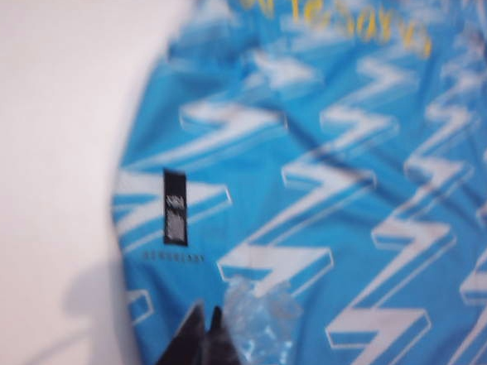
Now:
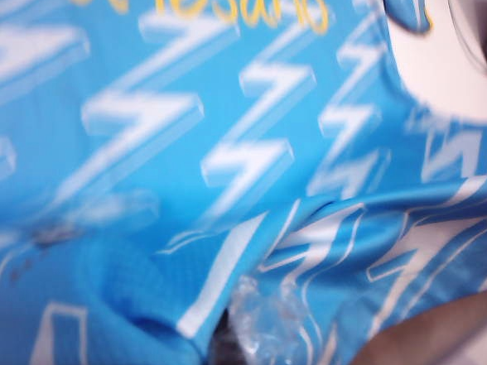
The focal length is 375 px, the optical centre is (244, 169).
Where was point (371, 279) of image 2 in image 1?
out of view
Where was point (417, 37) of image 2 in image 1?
out of view
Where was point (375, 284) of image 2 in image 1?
out of view
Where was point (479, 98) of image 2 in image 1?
out of view
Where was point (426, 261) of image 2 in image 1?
out of view
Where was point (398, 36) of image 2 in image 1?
out of view
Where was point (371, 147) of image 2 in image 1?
out of view
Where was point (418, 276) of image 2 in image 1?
out of view
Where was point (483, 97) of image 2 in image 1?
out of view
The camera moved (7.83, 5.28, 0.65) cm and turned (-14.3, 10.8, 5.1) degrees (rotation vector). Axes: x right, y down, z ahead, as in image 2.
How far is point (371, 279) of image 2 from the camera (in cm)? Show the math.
In image 1: out of view, so can't triangulate
Depth ≈ 27.3 cm
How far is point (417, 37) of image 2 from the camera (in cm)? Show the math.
In image 1: out of view, so can't triangulate
Depth ≈ 51.7 cm
